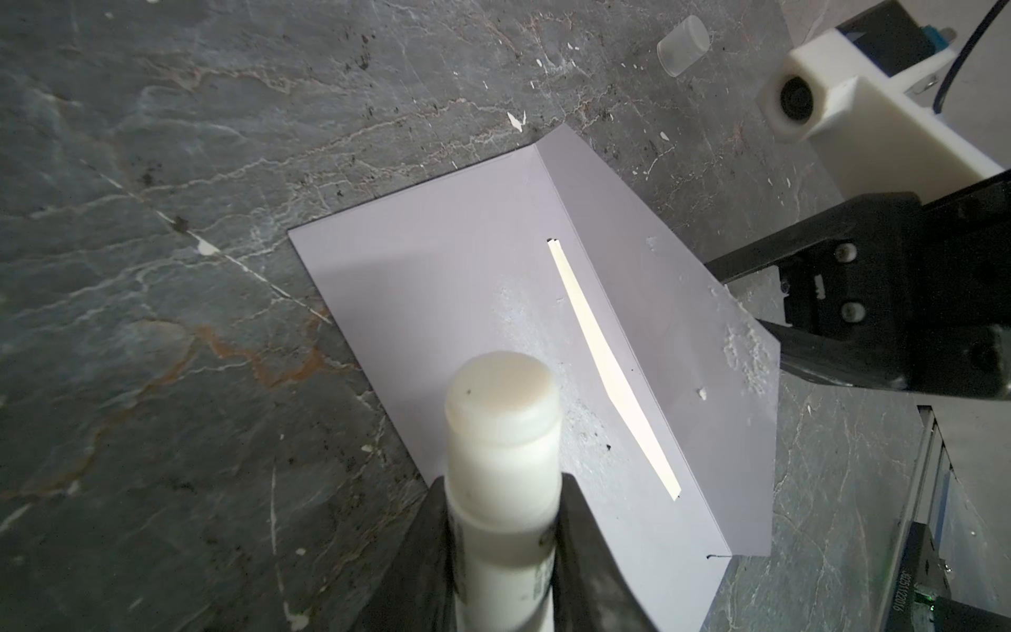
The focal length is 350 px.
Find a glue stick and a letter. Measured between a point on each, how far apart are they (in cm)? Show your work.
Glue stick: pixel (500, 405), depth ≈ 6.2 cm
Letter: pixel (607, 362), depth ≈ 16.6 cm
Offset across the image ≈ 5.0 cm
Depth offset = 16.6 - 6.2 = 10.4 cm
Straight-line distance = sqrt(offset across the image^2 + depth offset^2) = sqrt(5.0^2 + 10.4^2) = 11.5 cm
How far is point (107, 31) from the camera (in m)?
0.092
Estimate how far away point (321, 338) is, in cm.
10.6
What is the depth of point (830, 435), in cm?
28.5
